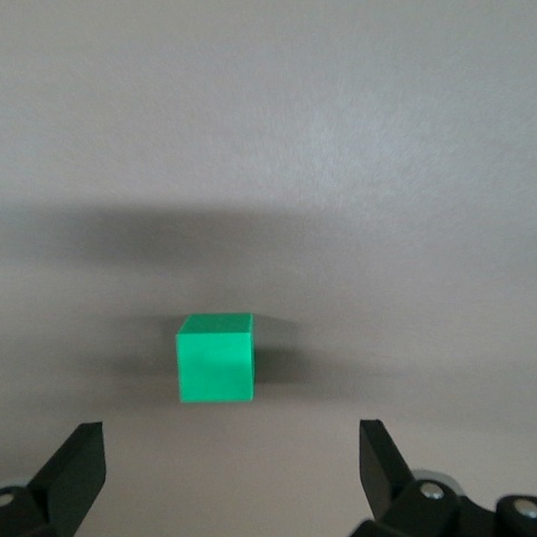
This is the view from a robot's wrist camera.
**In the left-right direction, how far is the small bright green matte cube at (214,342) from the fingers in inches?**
Left: 0.4 in

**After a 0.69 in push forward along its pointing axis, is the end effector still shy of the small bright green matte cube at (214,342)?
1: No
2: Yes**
2

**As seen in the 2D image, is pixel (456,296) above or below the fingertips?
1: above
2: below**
1

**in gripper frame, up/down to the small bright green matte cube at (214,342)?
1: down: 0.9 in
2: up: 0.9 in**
2

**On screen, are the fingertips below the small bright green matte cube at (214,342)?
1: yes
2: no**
1

